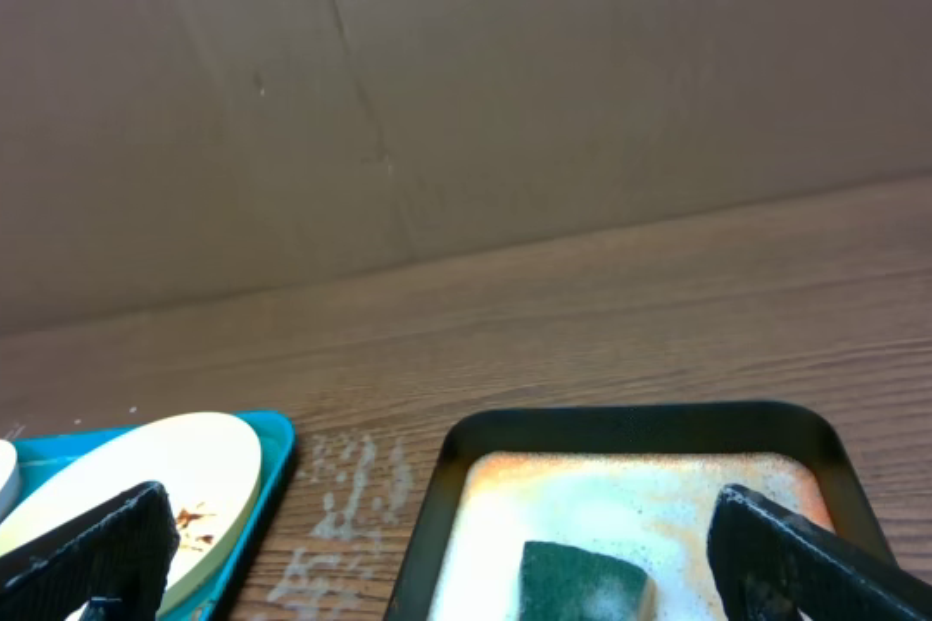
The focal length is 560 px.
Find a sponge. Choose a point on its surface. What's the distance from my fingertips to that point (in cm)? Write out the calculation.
Where the fingertips would meet: pixel (437, 513), depth ≈ 9.5 cm
Sponge: pixel (585, 583), depth ≈ 22.6 cm
Ahead = object depth - fingertip depth = 22.6 - 9.5 = 13.1 cm
Right of the fingertips ≈ 6.0 cm
Down from the fingertips ≈ 7.7 cm
Straight-line distance = √(ahead² + right² + down²) = √(13.1² + 6.0² + 7.7²) = 16.3 cm
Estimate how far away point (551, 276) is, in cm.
53.8
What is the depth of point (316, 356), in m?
0.523
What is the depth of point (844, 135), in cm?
51.4
